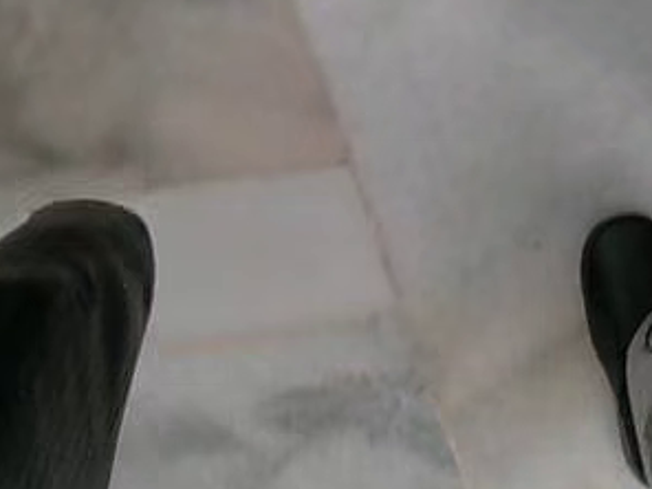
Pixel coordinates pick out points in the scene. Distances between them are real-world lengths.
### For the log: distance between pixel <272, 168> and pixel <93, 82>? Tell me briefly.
The estimated distance from pixel <93, 82> to pixel <272, 168> is 15.3 cm.

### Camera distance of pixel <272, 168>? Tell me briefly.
Pixel <272, 168> lies at roughly 65.7 cm from the camera.

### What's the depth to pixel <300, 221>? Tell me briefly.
The depth at pixel <300, 221> is 65.8 cm.

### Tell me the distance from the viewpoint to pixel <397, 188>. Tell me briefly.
Pixel <397, 188> has a depth from the camera of 63.8 cm.

